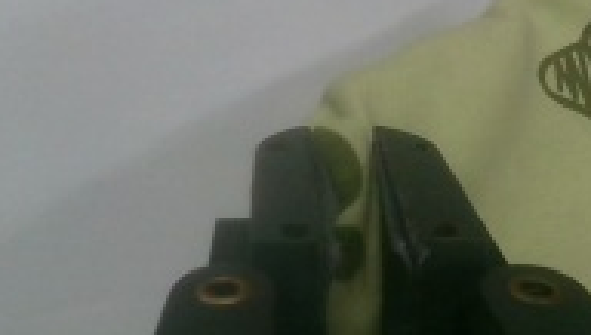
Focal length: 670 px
I want the one farther from the camera, the spot at pixel (349, 1) or the spot at pixel (521, 330). Answer in a sentence.
The spot at pixel (349, 1) lies farther out.
Ranking the spot at pixel (432, 330) and the spot at pixel (143, 195) by distance from the camera, which comes out farther? Answer in a sentence.
The more distant is the spot at pixel (143, 195).
what depth is the spot at pixel (300, 149) at
Tell me briefly.
Roughly 3.9 inches from the viewpoint.
Checking: how far is the spot at pixel (235, 84) from the spot at pixel (306, 7)? Tell me briefly.
Best guess: 1.4 inches.
From the camera, how far is the spot at pixel (235, 84)? Answer in a sentence.
I'd estimate 6.3 inches.
